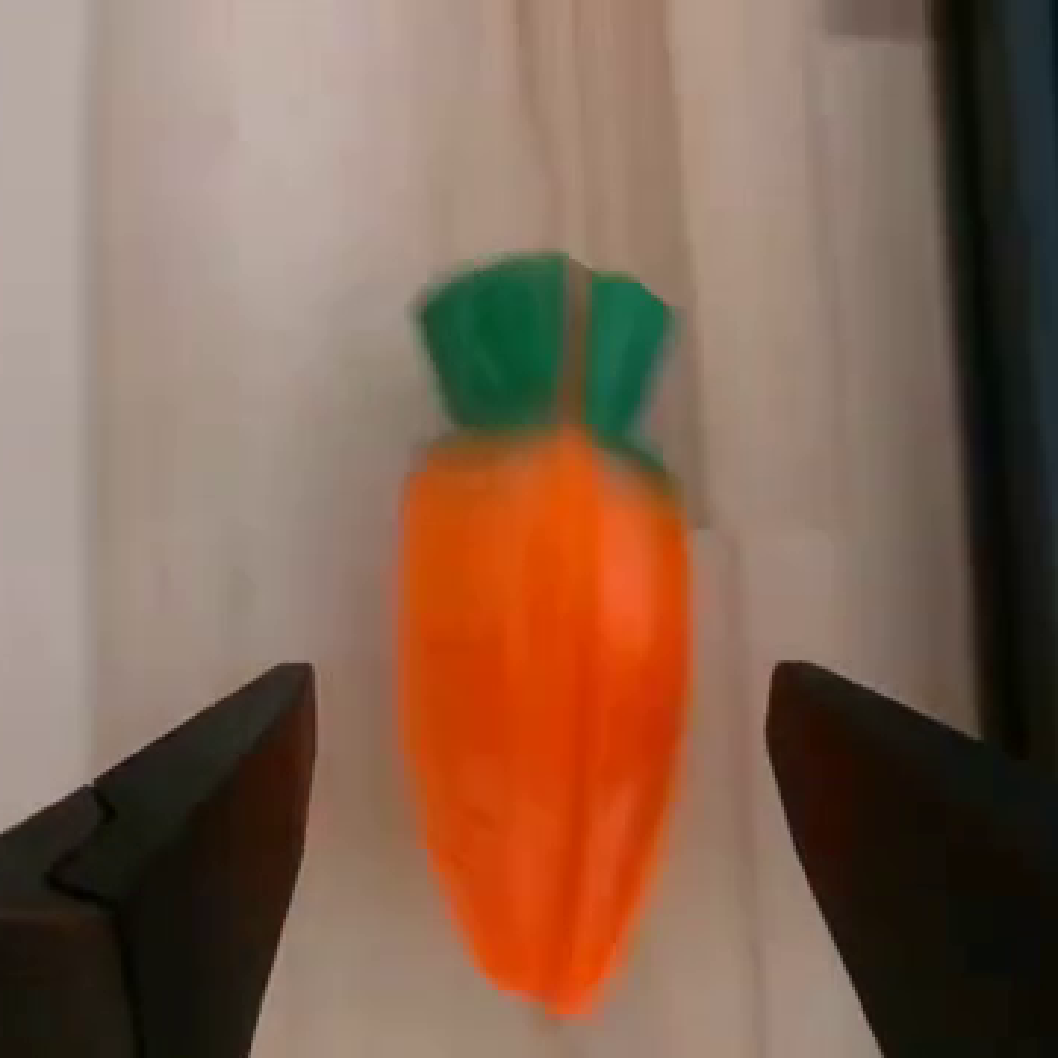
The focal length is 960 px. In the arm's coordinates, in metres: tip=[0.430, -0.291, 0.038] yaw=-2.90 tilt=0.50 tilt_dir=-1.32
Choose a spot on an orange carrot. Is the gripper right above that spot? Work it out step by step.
Orange carrot: pixel (543, 723)
Where the gripper would land: (560, 699)
Gap right in the image ≈ -0.002 m
Gap up in the image ≈ -0.003 m
Image right, in the arm's axes = (cos(yaw), sin(yaw)) = (cos(-2.90), sin(-2.90)) = (-0.971, -0.239)
Image up, in the arm's axes = (-sin(yaw), cos(yaw)) = (0.239, -0.971)
Move = gap right × image right + gap up × image up = -0.002 × (-0.971, -0.239) + (-0.003) × (0.239, -0.971) = (0.001, 0.003) m
Target = tip + move = (0.430, -0.291) + (0.001, 0.003) = (0.431, -0.288) m
Distance to move = √(0.001² + 0.003²) = 0.003 m
Lined up (within 0.02 m)? 0.003 < 0.02, so yes
